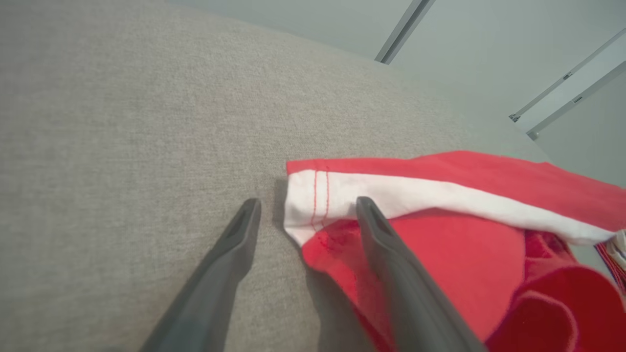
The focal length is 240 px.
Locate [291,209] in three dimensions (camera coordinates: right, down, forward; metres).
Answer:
(-0.008, 0.017, 0.101)

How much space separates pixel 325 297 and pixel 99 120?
12.9cm

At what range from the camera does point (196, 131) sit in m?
0.125

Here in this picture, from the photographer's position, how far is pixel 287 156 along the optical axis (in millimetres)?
141

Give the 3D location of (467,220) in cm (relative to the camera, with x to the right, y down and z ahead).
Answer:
(7.9, 2.6, 12.1)

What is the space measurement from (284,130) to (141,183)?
0.082 m

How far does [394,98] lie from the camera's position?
261 mm

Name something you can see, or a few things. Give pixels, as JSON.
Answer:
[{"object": "garment", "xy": [464, 244]}]

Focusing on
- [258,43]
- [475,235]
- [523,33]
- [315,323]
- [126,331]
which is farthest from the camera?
[523,33]

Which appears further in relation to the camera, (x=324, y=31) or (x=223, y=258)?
(x=324, y=31)

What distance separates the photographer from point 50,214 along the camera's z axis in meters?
0.080

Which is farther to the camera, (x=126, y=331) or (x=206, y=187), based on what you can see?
(x=206, y=187)

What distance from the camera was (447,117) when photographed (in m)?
0.300

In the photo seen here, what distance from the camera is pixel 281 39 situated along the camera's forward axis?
0.238 metres

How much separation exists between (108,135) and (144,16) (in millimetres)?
122

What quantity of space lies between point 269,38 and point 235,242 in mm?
211

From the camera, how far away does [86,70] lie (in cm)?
12.1

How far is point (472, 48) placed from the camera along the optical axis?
721 mm
